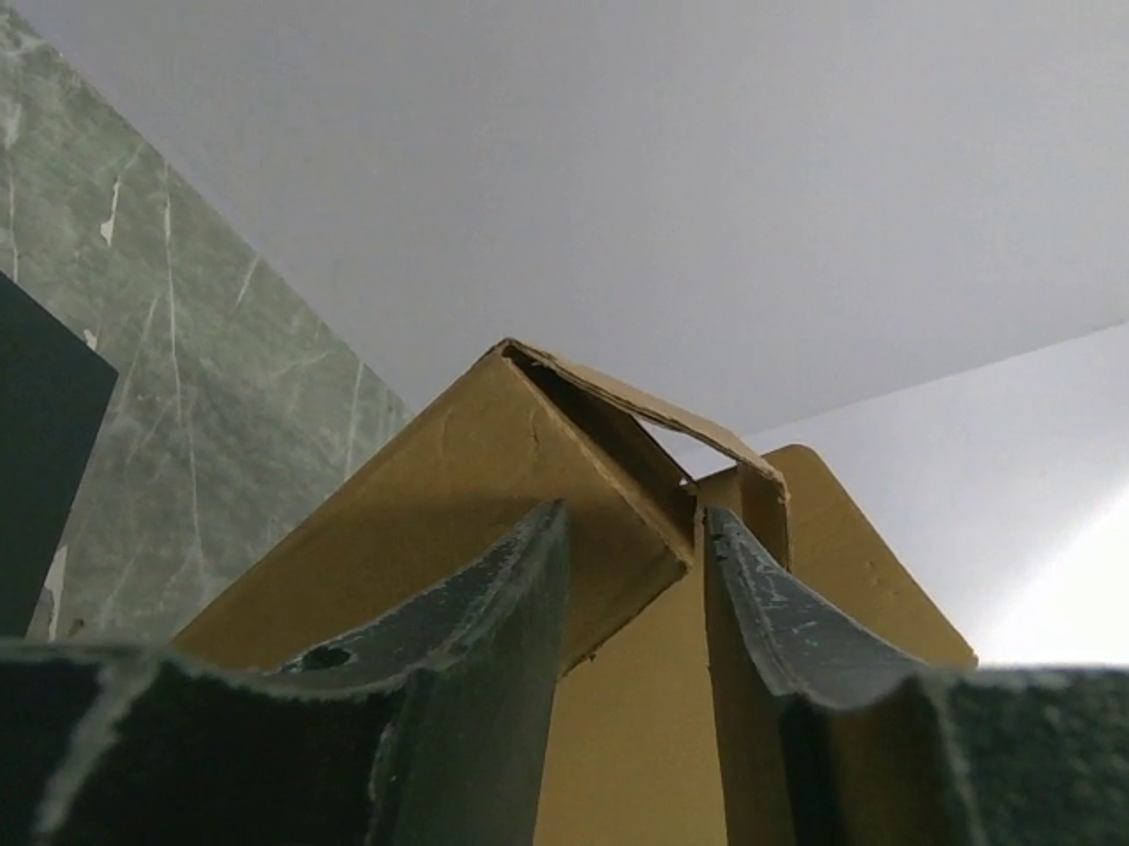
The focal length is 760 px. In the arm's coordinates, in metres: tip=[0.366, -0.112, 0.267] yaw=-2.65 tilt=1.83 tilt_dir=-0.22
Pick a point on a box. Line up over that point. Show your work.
Box: at (530, 436)
Going straight down, the gripper lands: left of the image
Error right in the image ≈ -0.023 m, after correcting for the viewing angle (in raw pixels, the point is right of the landing spot)
Error up in the image ≈ 0.009 m
Image right, in the arm's axes = (cos(yaw), sin(yaw)) = (cos(-2.65), sin(-2.65)) = (-0.882, -0.472)
Image up, in the arm's axes = (-sin(yaw), cos(yaw)) = (0.472, -0.882)
Move = error right × image right + error up × image up = -0.023 × (-0.882, -0.472) + 0.009 × (0.472, -0.882) = (0.025, 0.003) m
Target = tip + move = (0.366, -0.112) + (0.025, 0.003) = (0.391, -0.109) m
Length of the move = √(0.025² + 0.003²) = 0.025 m
Lined up already (within 0.02 m)? 0.025 ≥ 0.02, so no
